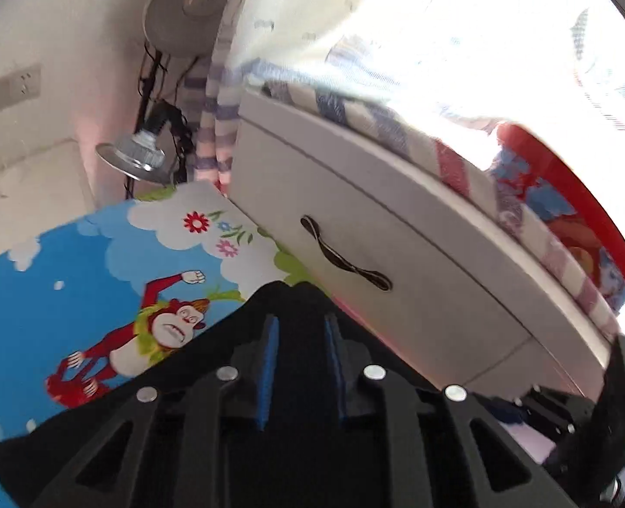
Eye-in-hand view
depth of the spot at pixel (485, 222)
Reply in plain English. The estimated depth of the spot at pixel (485, 222) from the camera is 20.8 cm.
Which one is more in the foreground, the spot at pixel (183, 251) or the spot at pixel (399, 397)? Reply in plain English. For the spot at pixel (183, 251) versus the spot at pixel (399, 397), closer to the camera is the spot at pixel (399, 397).
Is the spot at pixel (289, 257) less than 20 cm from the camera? no
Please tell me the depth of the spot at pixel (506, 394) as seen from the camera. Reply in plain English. The spot at pixel (506, 394) sits 20.9 cm from the camera.
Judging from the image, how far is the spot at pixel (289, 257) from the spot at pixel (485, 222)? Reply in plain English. The spot at pixel (485, 222) lies at a distance from the spot at pixel (289, 257) of about 23.9 cm.
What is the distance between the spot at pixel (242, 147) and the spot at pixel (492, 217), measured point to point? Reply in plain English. In the real scene, the spot at pixel (242, 147) and the spot at pixel (492, 217) are separated by 31.7 cm, point to point.
